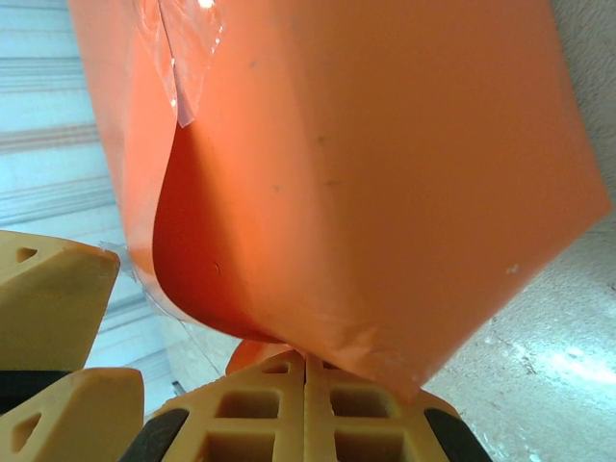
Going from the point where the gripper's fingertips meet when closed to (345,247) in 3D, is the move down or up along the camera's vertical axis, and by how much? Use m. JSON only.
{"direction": "up", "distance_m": 0.031}

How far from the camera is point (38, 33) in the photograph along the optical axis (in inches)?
22.29

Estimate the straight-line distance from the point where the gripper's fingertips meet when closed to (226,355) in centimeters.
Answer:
29.5

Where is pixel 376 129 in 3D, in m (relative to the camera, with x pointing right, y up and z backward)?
(0.011, 0.016, -0.061)

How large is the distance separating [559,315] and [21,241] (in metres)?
0.15

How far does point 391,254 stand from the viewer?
0.06m

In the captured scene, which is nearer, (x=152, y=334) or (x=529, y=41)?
(x=529, y=41)

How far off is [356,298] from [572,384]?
81 millimetres

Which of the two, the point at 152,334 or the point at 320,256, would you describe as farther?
the point at 152,334

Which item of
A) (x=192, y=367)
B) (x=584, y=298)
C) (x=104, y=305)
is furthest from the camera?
(x=192, y=367)

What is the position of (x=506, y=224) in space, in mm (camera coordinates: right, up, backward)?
(37, 1, -70)

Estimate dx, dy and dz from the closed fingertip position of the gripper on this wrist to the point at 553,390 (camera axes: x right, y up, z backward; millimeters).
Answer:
(69, -11, -11)

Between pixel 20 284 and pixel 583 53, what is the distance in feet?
0.48

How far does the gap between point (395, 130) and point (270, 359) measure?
0.06m

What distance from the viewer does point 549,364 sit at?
4.11 inches

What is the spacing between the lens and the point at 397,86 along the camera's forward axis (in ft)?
0.20

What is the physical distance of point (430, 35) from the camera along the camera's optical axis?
0.211ft

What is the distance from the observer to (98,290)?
0.11 m

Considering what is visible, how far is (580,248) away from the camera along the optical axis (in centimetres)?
9.0

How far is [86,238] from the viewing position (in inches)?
24.55

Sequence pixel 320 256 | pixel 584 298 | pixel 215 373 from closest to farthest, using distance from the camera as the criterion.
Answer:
pixel 320 256, pixel 584 298, pixel 215 373

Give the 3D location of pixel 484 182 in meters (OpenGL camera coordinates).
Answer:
(0.033, 0.009, -0.069)

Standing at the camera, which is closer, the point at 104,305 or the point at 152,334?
the point at 104,305

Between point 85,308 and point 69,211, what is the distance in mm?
583

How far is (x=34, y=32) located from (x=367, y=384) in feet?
2.37

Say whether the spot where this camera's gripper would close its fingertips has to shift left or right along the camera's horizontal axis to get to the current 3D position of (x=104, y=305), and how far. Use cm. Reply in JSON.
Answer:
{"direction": "left", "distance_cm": 6.5}

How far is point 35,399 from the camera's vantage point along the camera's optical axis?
0.07 m
